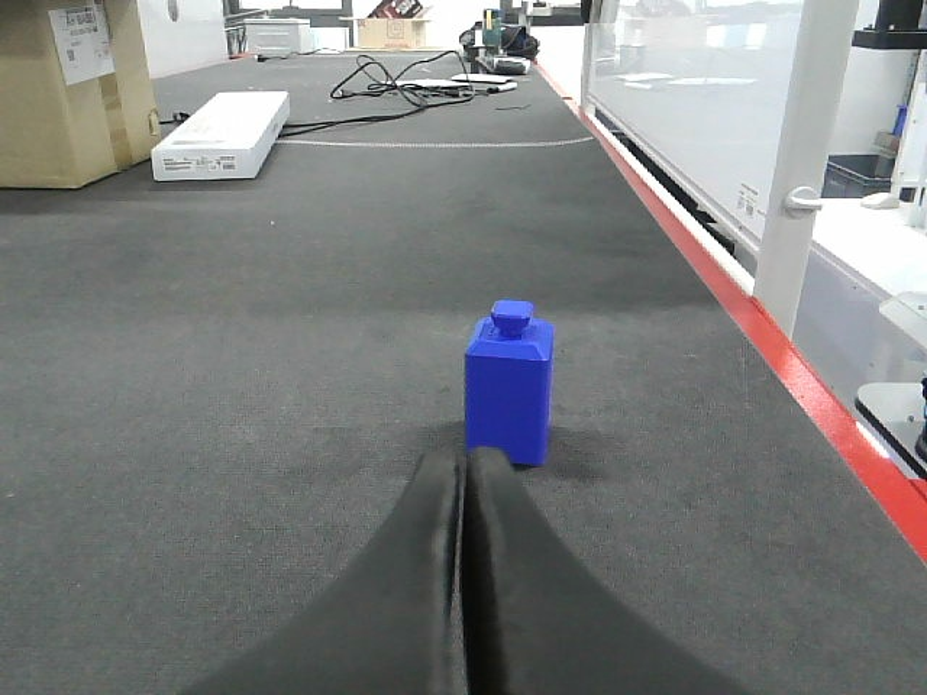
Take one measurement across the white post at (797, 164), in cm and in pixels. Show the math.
Actual size ~ 3.7 cm
Edge pixels: (777, 161), (824, 169)
Size in pixels = sqrt((824 - 777)**2 + (169 - 161)**2) = 48 px
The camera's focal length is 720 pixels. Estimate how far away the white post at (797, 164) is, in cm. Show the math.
Depth = focal length * actual size / size in pixels = 720 * 3.7 / 48 = 55.5 cm
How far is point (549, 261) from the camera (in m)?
0.725
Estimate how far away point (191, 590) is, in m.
0.329
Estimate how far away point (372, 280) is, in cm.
68.3
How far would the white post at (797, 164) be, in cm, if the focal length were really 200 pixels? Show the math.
Depth = focal length * actual size / size in pixels = 200 * 3.7 / 48 = 15.4 cm
